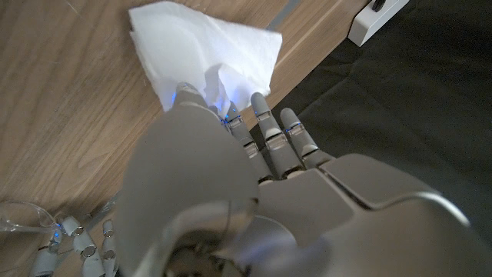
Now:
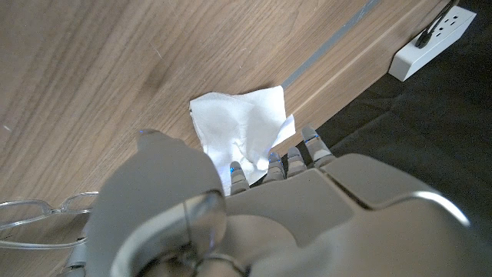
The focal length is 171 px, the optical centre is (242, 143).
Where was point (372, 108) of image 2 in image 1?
[333, 75]
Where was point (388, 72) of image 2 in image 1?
[348, 37]
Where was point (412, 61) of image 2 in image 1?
[369, 25]
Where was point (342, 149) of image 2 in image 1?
[308, 116]
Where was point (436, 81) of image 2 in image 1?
[387, 46]
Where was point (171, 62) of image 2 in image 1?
[96, 20]
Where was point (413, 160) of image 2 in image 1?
[366, 122]
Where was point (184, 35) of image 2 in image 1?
out of view
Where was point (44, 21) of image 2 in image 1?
out of view
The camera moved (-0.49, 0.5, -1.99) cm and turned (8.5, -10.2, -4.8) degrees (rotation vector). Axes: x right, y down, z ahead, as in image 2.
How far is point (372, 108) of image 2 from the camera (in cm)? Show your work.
Match in image 1: (333, 75)
Lens distortion: small, but non-square pixels can throw off triangulation
Depth ≈ 45.5 cm
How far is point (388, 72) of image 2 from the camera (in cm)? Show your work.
Match in image 1: (348, 37)
Lens distortion: small, but non-square pixels can throw off triangulation
Depth ≈ 46.2 cm
